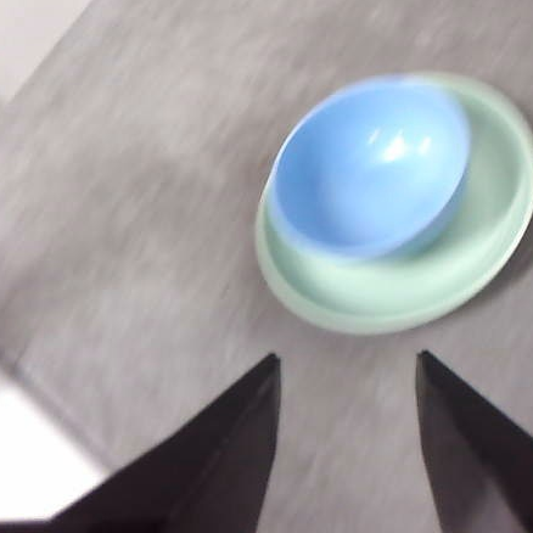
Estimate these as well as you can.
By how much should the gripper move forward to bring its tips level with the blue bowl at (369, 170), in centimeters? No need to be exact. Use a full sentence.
Ignoring sideways offset, the blue bowl at (369, 170) is ahead of the fingertips along the gripper's pointing direction by 29 centimeters.

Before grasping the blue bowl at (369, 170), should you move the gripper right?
Yes

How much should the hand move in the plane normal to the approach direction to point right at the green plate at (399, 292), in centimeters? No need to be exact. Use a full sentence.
The sideways and vertical offset from the gripper's axis to the green plate at (399, 292) is 4 centimeters right and 9 centimeters down.

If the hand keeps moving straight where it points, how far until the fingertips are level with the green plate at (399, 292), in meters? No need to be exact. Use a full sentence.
In the pointing direction, the distance still to close between the jaws and the green plate at (399, 292) is 0.22 meters.

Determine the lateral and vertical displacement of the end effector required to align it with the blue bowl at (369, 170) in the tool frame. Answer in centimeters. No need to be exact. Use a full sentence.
The alignment correction needed for the blue bowl at (369, 170) in the gripper's own frame is 2 centimeters right and 3 centimeters down.

